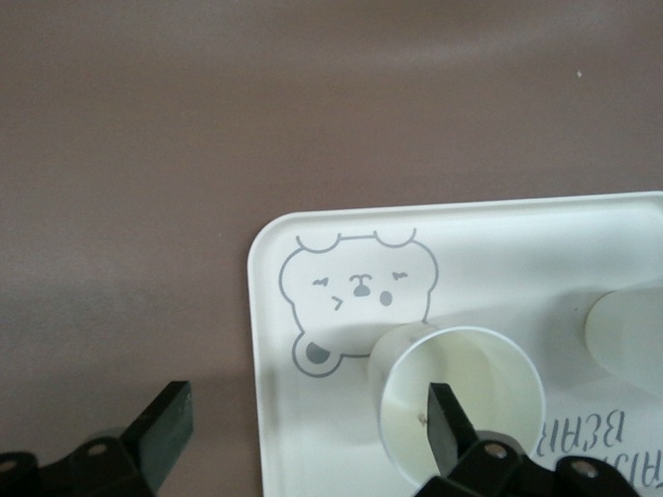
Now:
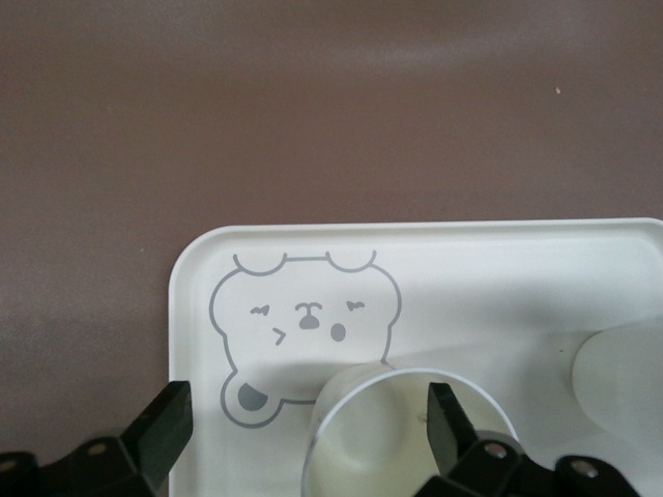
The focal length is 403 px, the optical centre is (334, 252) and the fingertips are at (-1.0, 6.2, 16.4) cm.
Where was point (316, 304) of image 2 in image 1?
[367, 276]
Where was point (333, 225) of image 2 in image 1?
[379, 208]
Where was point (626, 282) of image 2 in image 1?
[635, 248]
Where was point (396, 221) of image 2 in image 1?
[432, 201]
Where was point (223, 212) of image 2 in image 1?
[285, 200]
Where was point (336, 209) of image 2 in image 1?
[380, 193]
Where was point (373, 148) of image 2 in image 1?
[410, 137]
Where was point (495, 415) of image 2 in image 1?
[522, 364]
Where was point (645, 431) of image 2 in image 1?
[645, 373]
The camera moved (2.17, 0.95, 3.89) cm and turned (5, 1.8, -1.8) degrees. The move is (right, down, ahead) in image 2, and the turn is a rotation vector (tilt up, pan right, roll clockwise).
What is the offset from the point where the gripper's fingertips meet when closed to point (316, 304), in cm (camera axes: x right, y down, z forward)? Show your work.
In image 1: (367, 276)
Lens distortion: small
Without the rotation = (367, 276) rotated by (-5, -1.8, 1.8) degrees = (353, 312)
Disparity in x = 353 - 316 = 37 px
Pixels from centre = 353 - 334 = 19 px
Depth = (focal length * move right - pixels from centre * move ahead) / disparity = (403 * 2.17 - 19 * 3.89) / 37 = (874.51 - 73.91) / 37 = 800.6 / 37 = 21.6 cm
Right of the camera = (x - centre x) * depth / focal length = (316 - 334) * 21.6 / 403 = -1.0 cm
Down from the camera = (y - centre y) * depth / focal length = (304 - 252) * 21.6 / 403 = 2.8 cm
From the fingertips = (right, down, depth) - fingertips = (-1.0, 2.8, 21.6) - (-1.0, 6.2, 16.4) = (0.0, -3.4, 5.2) cm
Is that point where the fingertips would close? no
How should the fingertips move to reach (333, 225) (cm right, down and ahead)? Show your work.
In image 1: (379, 208)
Lens distortion: small
Without the rotation = (379, 208) rotated by (-5, -1.8, 1.8) degrees = (367, 245)
Disparity in x = 367 - 333 = 34 px
Pixels from centre = 367 - 334 = 33 px
Depth = (focal length * move right - pixels from centre * move ahead) / disparity = (403 * 2.17 - 33 * 3.89) / 34 = (874.51 - 128.37) / 34 = 746.14 / 34 = 21.9 cm
Right of the camera = (x - centre x) * depth / focal length = (333 - 334) * 21.9 / 403 = -0.1 cm
Down from the camera = (y - centre y) * depth / focal length = (225 - 252) * 21.9 / 403 = -1.5 cm
From the fingertips = (right, down, depth) - fingertips = (-0.1, -1.5, 21.9) - (-1.0, 6.2, 16.4) = (0.9, -7.7, 5.5) cm
Is that point where the fingertips would close? no
